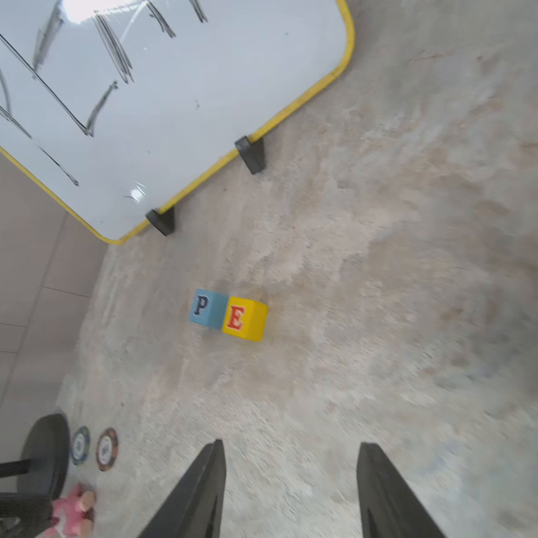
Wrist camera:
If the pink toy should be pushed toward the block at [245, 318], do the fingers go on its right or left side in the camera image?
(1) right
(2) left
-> 2
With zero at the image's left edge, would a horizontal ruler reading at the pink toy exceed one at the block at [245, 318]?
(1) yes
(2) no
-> 2
